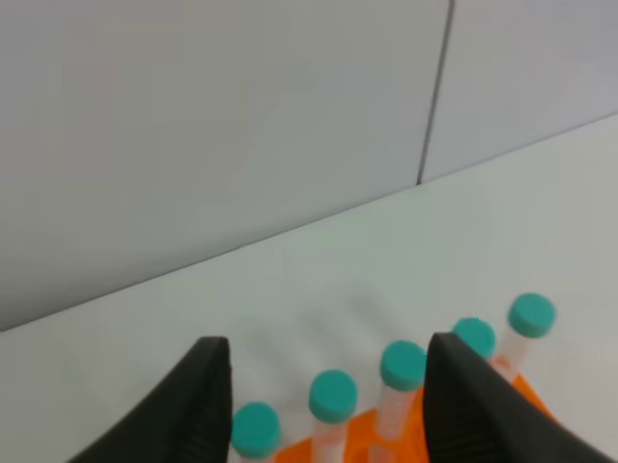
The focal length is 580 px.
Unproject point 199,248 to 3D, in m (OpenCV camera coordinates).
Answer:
(-0.088, 0.010, 0.450)

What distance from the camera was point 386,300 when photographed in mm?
428

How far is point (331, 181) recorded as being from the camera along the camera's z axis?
46.8 cm

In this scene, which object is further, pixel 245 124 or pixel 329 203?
pixel 329 203

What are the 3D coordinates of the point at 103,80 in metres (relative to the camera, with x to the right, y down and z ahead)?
(-0.114, -0.083, 0.319)

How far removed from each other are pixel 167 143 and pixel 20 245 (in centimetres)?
11.3

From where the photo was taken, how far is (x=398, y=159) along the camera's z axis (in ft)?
1.599

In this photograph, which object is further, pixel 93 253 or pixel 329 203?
pixel 329 203

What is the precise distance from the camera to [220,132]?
381 millimetres

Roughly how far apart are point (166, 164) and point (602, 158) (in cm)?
40.6

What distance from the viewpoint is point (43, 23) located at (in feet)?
0.930

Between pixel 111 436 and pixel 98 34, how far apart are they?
264mm

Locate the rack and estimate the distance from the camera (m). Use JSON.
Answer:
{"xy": [362, 439], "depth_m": 0.300}

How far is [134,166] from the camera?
1.210 ft

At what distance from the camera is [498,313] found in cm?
42.3

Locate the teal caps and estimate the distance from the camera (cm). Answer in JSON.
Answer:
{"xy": [333, 395], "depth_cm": 24.2}

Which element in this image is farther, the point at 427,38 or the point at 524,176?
the point at 524,176

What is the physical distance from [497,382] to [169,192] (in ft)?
1.080

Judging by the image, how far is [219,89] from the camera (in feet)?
1.169
